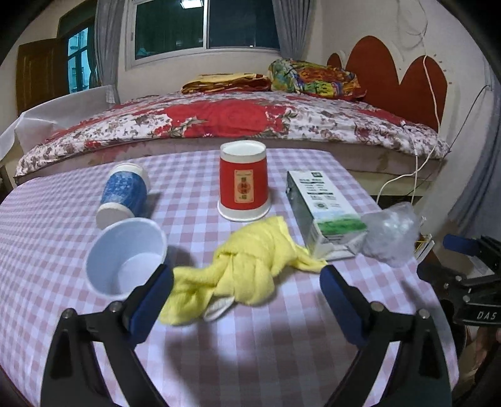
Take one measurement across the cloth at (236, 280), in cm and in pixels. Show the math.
Actual size ≈ 5.4 cm
Edge pixels: (218, 246), (250, 306)
Apparent size = √((250 - 218)² + (306 - 246)²) = 68 px
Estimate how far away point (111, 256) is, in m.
0.158
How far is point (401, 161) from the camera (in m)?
0.486
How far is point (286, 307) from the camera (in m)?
0.148
